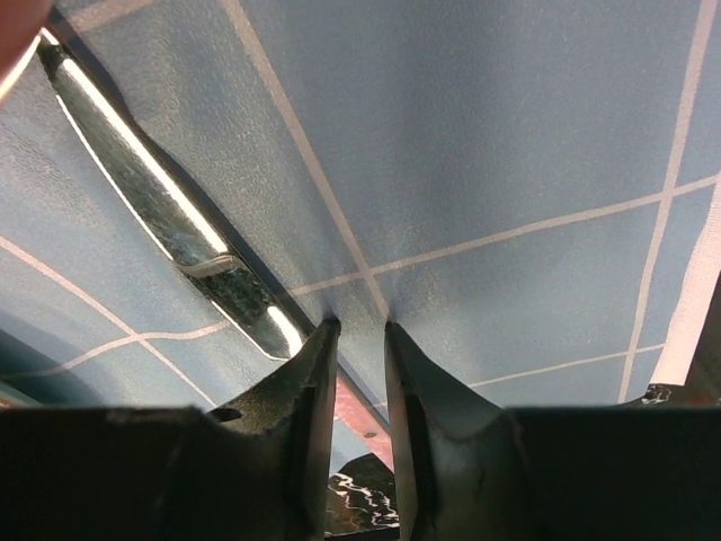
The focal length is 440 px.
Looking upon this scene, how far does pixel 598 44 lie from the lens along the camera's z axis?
8.6 cm

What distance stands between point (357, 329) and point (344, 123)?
2.97 inches

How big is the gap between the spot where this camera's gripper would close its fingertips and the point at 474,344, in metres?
0.044

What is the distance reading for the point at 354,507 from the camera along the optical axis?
307 millimetres

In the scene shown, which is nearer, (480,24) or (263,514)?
(263,514)

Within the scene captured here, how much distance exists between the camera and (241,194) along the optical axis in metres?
0.106

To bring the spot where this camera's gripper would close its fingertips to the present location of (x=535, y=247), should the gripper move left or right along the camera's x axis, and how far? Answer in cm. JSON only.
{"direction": "right", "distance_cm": 5.1}

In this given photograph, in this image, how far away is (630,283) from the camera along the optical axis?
14.2 cm

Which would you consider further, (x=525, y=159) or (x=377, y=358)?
(x=377, y=358)

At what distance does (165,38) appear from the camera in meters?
0.080

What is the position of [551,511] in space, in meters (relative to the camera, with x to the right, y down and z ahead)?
(0.014, 0.018, 0.033)

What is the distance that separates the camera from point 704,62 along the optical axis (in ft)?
0.297

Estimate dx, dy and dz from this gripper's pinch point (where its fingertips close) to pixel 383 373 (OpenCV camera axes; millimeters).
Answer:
(9, 19, 23)

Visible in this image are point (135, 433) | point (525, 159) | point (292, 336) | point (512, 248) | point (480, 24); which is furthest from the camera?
point (292, 336)

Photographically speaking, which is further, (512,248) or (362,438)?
(362,438)

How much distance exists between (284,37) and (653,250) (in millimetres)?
119

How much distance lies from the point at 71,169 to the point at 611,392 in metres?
0.217

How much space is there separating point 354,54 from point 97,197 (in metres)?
0.069

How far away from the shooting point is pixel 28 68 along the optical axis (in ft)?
0.270

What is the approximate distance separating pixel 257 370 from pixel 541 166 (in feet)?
0.387

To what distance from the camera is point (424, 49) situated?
8.5 cm

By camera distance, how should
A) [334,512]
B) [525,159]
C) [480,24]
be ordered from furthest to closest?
[334,512] > [525,159] > [480,24]

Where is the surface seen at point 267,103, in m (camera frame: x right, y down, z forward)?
(-0.020, -0.035, 0.090)

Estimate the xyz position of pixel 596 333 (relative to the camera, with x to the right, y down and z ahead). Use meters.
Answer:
(0.085, 0.021, 0.162)

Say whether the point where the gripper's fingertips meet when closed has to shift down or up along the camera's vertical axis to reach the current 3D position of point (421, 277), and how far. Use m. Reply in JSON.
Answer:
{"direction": "up", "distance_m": 0.019}

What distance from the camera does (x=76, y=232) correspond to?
112 millimetres

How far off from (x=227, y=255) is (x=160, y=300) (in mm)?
30
